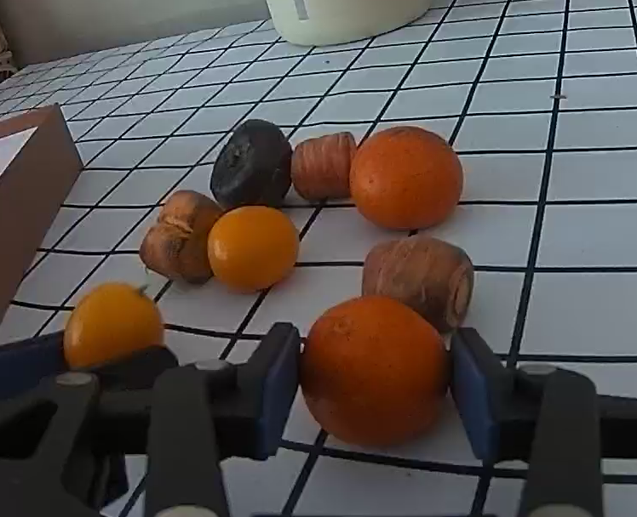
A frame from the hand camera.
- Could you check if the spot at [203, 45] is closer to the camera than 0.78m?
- yes
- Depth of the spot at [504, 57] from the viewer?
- 0.361m
